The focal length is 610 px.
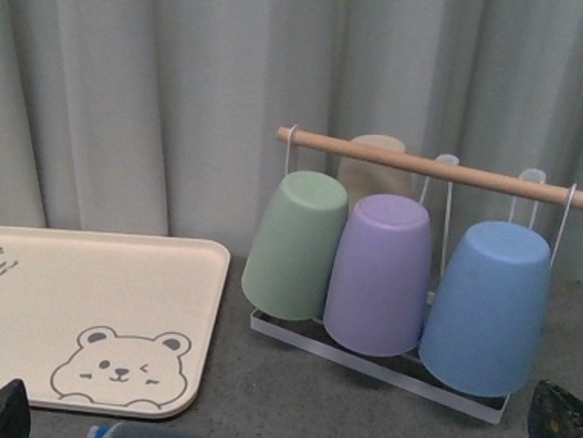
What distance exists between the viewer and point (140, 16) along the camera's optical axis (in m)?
0.569

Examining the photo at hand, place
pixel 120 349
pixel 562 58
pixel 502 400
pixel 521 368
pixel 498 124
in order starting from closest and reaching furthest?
pixel 521 368 → pixel 502 400 → pixel 120 349 → pixel 562 58 → pixel 498 124

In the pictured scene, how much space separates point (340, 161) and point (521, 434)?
26.8 centimetres

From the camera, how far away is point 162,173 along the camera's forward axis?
0.665m

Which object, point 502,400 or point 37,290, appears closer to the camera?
point 502,400

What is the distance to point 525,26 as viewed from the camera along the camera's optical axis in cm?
61.0

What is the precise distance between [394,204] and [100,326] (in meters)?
0.297

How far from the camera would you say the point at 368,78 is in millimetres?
633

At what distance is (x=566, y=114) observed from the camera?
0.620 metres

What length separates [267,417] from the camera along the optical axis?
1.566 feet

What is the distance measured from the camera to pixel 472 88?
26.10 inches

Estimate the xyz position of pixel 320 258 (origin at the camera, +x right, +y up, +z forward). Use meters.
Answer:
(0.021, -0.030, 0.474)

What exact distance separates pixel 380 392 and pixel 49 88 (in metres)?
0.448

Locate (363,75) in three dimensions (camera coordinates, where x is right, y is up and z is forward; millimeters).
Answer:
(70, 143, 636)

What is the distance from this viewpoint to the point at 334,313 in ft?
1.555

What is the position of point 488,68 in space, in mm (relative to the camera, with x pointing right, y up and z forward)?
(195, 150, 647)

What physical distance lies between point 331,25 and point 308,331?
0.291m

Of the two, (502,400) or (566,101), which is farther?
(566,101)

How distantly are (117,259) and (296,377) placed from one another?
265 millimetres

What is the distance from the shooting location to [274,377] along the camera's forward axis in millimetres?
519

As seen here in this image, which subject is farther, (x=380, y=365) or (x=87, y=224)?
(x=87, y=224)

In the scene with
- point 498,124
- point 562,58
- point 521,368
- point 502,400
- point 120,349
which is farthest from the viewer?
point 498,124

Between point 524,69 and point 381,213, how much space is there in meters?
0.275
